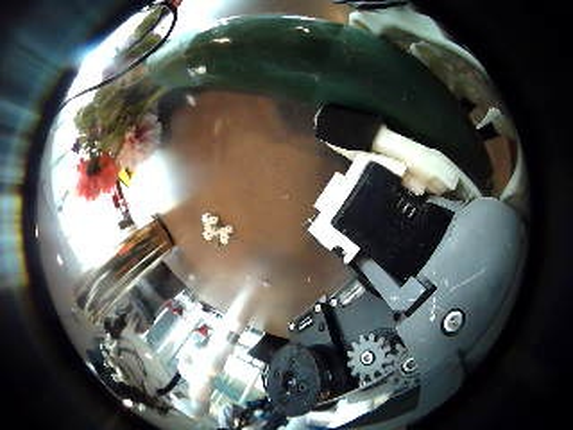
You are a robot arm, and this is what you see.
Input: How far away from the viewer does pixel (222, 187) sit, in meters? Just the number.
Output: 0.11
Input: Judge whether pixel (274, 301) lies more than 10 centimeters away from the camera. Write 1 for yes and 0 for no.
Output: 1
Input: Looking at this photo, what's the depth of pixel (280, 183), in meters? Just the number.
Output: 0.09
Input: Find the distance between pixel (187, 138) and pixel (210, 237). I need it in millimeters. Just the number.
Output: 100
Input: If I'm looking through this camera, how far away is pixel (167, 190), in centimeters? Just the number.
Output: 16
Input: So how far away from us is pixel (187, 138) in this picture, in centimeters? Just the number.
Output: 10
